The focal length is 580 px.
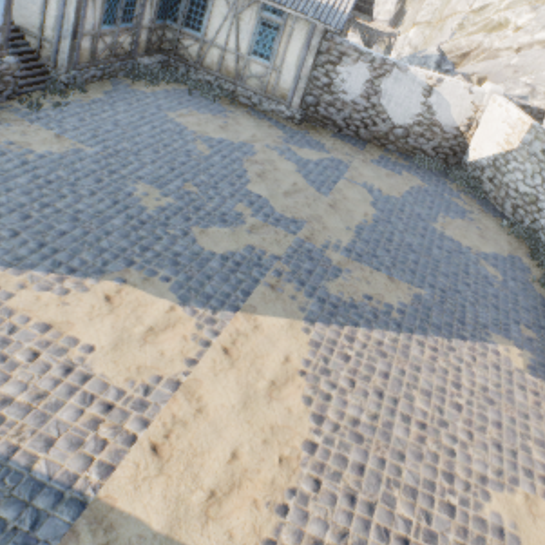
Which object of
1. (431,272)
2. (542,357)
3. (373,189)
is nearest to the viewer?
(542,357)

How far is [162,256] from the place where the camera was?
35.8 ft

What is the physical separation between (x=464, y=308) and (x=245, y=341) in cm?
513

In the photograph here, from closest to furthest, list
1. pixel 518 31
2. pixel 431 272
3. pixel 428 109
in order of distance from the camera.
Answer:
pixel 431 272 → pixel 428 109 → pixel 518 31

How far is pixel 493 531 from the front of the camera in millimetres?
7832

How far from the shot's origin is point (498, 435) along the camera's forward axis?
929 cm

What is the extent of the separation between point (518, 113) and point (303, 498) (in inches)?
554

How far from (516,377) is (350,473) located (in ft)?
14.4

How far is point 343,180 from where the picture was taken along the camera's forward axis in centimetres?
1601

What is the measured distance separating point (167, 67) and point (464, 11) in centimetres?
2477

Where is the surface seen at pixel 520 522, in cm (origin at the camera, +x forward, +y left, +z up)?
(804, -341, -335)

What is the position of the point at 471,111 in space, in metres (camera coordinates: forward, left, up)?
(18.31, -6.76, 5.48)

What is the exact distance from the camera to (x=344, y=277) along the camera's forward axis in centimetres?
1189

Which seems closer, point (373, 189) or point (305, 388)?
point (305, 388)

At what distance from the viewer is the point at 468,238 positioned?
49.7 ft

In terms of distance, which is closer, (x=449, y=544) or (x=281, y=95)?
(x=449, y=544)

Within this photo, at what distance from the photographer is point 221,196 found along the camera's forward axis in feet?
43.7

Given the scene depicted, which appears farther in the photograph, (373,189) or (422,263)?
(373,189)

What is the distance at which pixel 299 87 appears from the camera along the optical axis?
18.4 meters

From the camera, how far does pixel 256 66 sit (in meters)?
18.5

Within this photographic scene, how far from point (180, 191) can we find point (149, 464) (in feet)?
22.4

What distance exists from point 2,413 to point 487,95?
16299mm

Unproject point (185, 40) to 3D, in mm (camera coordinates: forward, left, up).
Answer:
(18953, 2823, 7725)
